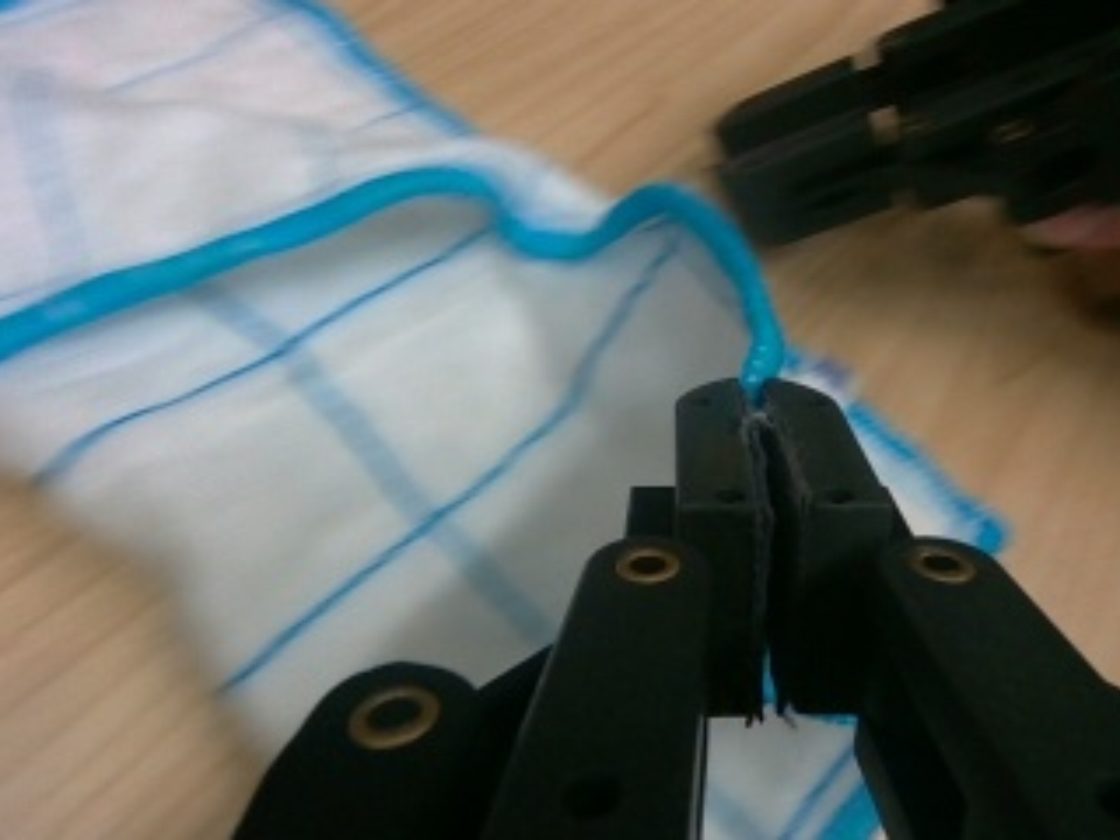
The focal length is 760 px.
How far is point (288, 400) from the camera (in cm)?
15.2
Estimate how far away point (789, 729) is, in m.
0.142
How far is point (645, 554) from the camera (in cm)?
7.3
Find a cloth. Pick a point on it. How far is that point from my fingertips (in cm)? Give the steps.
Where the fingertips would meet: pixel (748, 464), depth ≈ 11.2 cm
Cloth: pixel (327, 344), depth ≈ 16.1 cm
Forward = object depth − fingertip depth = 16.1 − 11.2 = 4.9 cm
Right of the fingertips ≈ -8.5 cm
Down from the fingertips ≈ -2.2 cm
Straight-line distance = √(forward² + right² + down²) = √(4.9² + (-8.5)² + (-2.2)²) = 10.1 cm
